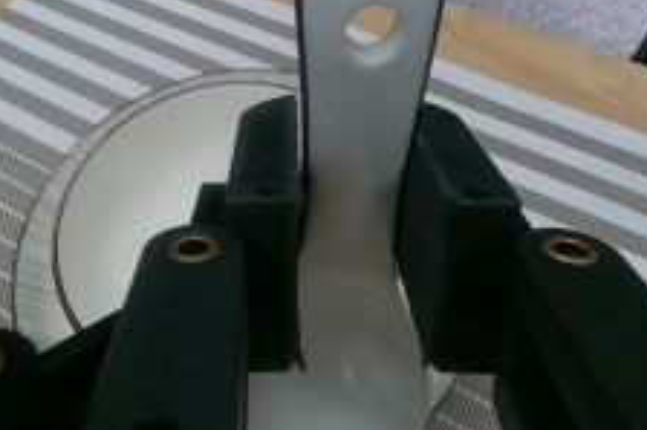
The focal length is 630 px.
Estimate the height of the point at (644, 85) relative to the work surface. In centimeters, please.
~0.0 cm.

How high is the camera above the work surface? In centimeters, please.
~25.2 cm.

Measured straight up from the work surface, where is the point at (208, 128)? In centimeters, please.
~6.2 cm.

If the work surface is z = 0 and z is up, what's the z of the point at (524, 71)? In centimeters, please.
~0.0 cm.

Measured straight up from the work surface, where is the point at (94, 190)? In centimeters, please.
~6.6 cm.

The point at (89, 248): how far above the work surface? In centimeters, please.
~5.9 cm.

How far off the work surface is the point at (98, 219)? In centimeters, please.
~5.9 cm.

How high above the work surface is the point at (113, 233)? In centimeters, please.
~5.1 cm.

